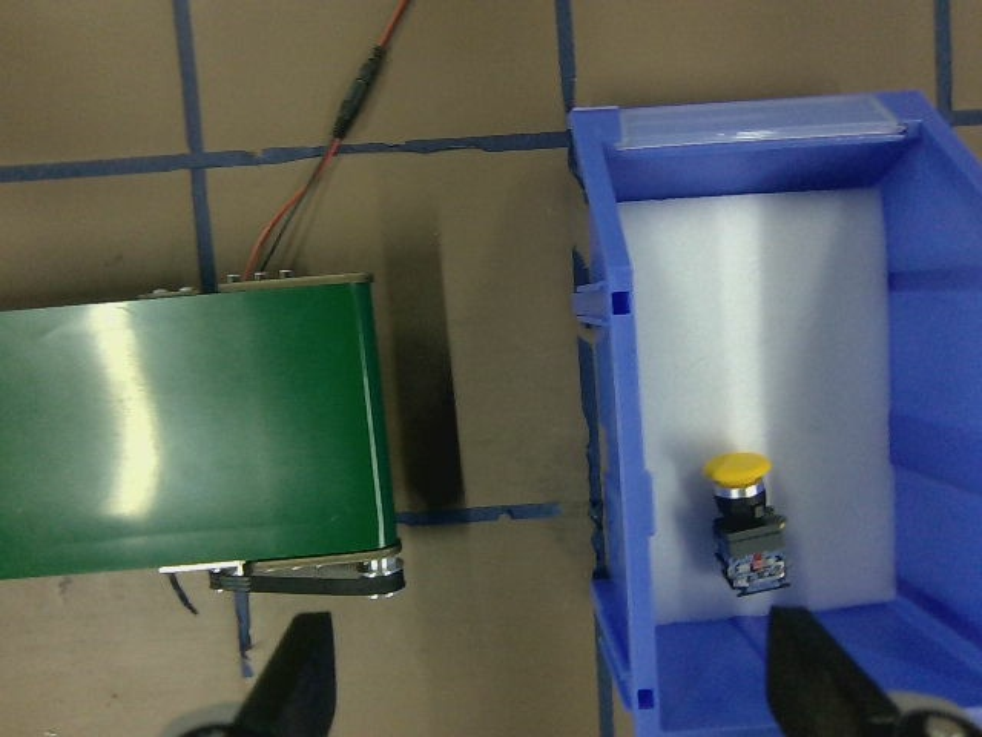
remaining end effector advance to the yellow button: 0.253 m
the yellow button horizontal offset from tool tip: right: 0.127 m
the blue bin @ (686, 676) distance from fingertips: 0.279 m
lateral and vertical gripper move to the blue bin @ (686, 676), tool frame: right: 0.094 m and down: 0.139 m
